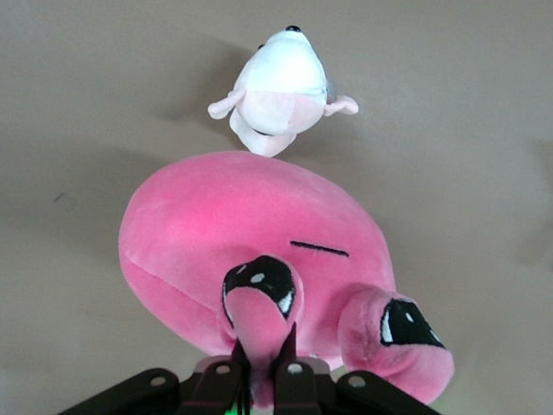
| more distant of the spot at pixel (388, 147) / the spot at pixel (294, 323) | the spot at pixel (388, 147) |
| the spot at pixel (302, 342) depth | 18 centimeters |
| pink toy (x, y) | (259, 236) |
